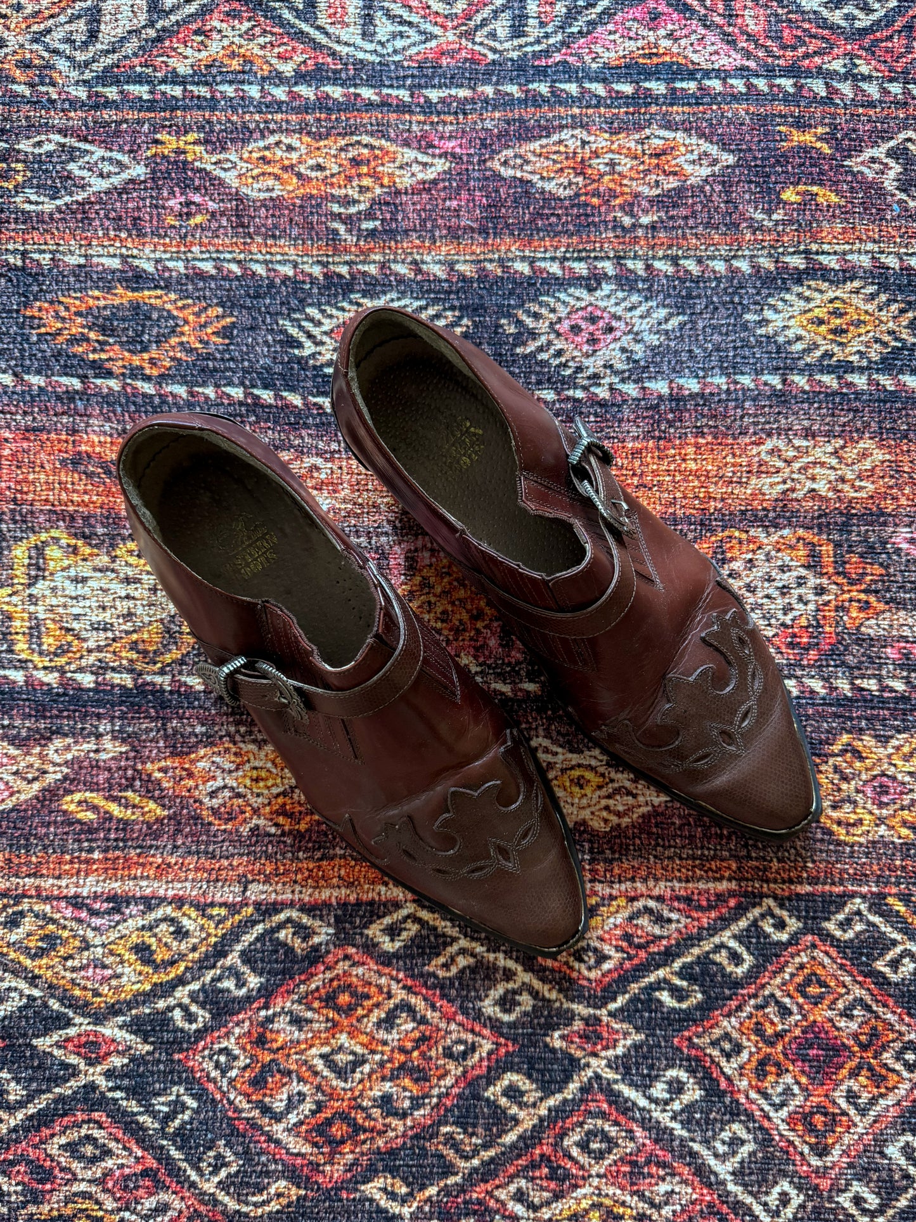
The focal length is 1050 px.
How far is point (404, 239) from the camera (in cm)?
50.0
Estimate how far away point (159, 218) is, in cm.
50.5
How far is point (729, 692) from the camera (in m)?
0.43
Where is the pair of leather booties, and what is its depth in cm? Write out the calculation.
Location: (407, 685)
Edges: (143, 420), (788, 836)
Apparent size = √((788 − 143)² + (836 − 420)²) = 768 px
Physical size ≈ 31.5 cm
Depth = focal length × physical size ÷ apparent size = 1050 × 31.5 ÷ 768 = 43.1 cm
